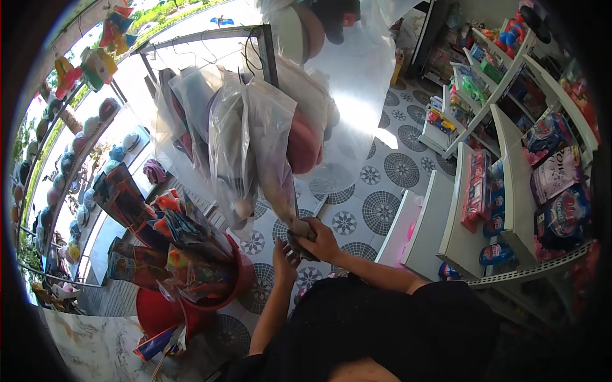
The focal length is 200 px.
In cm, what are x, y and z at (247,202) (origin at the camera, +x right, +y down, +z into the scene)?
(-13.3, 1.8, 40.5)

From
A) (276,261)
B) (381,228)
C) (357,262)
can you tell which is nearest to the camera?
(357,262)

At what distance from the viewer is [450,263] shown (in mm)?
571

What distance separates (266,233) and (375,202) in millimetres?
890

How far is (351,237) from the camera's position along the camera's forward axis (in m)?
1.384

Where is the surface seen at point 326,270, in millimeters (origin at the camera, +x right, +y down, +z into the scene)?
(118, 528, 1266)

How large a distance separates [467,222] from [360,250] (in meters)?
0.859

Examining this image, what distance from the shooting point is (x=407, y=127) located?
1.938 m

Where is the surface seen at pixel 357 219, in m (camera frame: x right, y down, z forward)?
(0.373, 0.198, 1.456)

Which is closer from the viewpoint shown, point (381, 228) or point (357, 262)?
point (357, 262)

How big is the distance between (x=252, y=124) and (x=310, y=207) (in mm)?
1182

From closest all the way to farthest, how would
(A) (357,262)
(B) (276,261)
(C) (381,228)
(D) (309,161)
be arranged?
(A) (357,262) → (B) (276,261) → (D) (309,161) → (C) (381,228)

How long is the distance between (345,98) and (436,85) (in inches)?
104.86

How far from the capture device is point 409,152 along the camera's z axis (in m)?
1.772

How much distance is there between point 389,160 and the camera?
171.6 centimetres

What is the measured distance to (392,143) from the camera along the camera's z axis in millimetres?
1782

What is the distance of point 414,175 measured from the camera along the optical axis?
1.656 meters

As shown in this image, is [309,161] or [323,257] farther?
[309,161]

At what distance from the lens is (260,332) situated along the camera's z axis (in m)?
0.376

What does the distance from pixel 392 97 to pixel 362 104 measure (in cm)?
163.5

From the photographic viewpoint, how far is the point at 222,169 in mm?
375

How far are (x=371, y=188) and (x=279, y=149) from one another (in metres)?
1.381

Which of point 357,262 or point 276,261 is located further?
point 276,261
